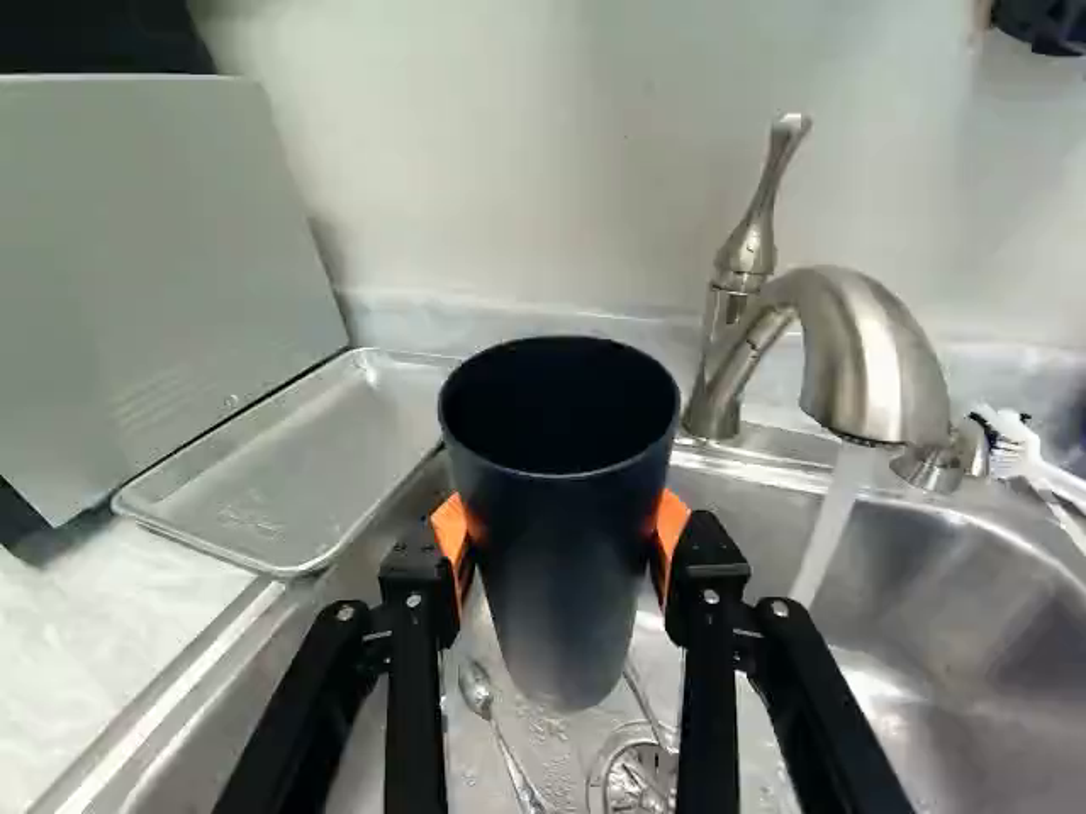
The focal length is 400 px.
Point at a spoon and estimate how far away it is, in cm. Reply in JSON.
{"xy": [472, 679], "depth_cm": 41.9}
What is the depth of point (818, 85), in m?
0.33
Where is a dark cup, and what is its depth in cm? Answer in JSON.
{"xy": [555, 423], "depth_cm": 17.9}
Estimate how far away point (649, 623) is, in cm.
46.1
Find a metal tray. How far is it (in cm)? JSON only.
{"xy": [268, 492], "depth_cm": 36.5}
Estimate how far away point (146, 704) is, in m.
0.23
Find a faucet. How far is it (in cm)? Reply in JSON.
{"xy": [873, 373], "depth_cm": 15.6}
